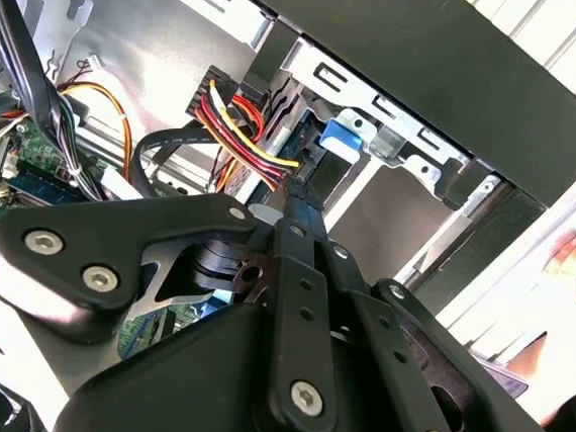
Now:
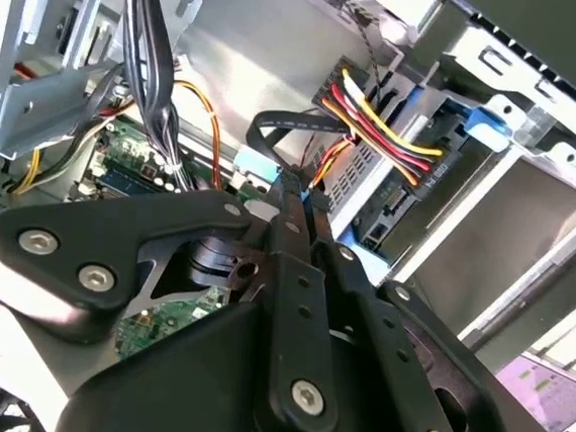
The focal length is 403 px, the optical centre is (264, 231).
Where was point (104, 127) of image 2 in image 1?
[13, 129]
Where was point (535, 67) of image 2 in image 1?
[369, 84]
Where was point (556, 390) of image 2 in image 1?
hidden
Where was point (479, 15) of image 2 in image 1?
[307, 35]
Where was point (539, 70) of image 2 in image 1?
[373, 87]
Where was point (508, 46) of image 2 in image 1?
[341, 63]
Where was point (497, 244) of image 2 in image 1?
[389, 248]
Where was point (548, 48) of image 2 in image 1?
[375, 67]
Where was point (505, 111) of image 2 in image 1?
[356, 125]
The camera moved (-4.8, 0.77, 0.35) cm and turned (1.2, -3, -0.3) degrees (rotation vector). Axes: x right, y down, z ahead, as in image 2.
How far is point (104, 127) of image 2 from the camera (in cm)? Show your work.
In image 1: (13, 129)
Lens distortion: small
With the camera's turn undone = (13, 129) rotated by (-1.2, 3, 0.3) degrees = (43, 140)
Shift in x = 43 - 104 = -61 px
Pixels from centre = 43 - 264 = -221 px
Depth = (focal length × move right - pixels from centre × move ahead) / shift = (403 × (-4.8) - (-221) × 0.35) / (-61) = (-1934.4 - (-77.35)) / (-61) = -1857.05 / (-61) = 30.4 cm
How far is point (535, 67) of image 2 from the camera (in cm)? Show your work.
In image 1: (369, 84)
Lens distortion: small
With the camera's turn undone = (369, 84) rotated by (-1.2, 3, 0.3) degrees = (392, 92)
Shift in x = 392 - 535 = -143 px
Pixels from centre = 392 - 264 = 128 px
Depth = (focal length × move right - pixels from centre × move ahead) / shift = (403 × (-4.8) - 128 × 0.35) / (-143) = (-1934.4 - 44.8) / (-143) = -1979.2 / (-143) = 13.8 cm
